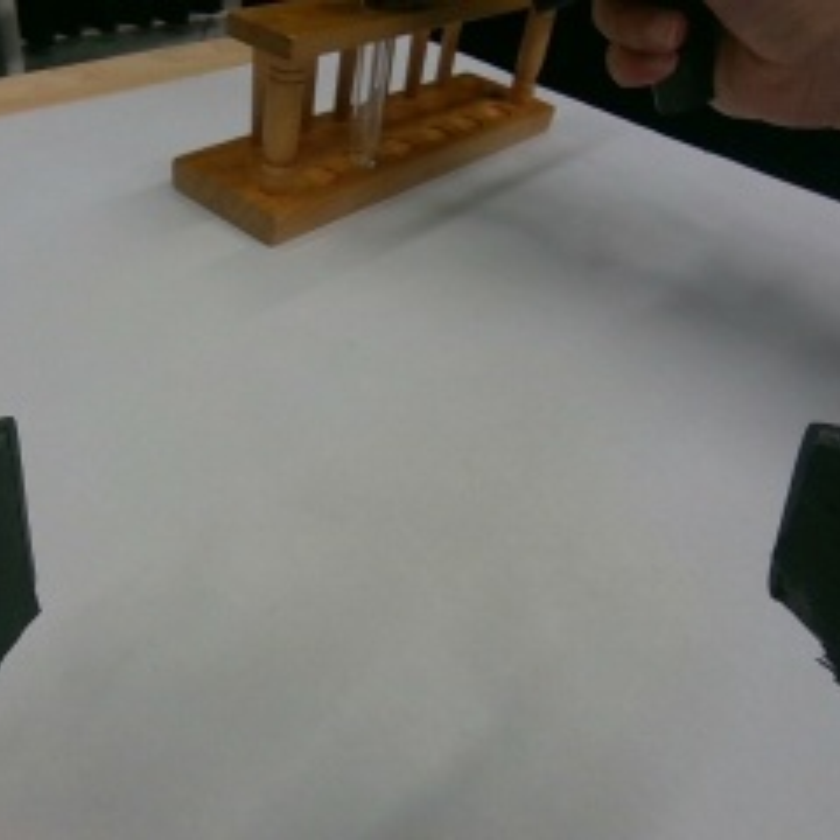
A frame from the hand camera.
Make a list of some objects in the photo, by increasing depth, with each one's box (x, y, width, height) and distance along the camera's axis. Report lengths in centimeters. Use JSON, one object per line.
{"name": "glass test tube", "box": [350, 38, 46, 130], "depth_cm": 33.9}
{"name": "wooden test tube rack", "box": [172, 0, 384, 245], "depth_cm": 35.1}

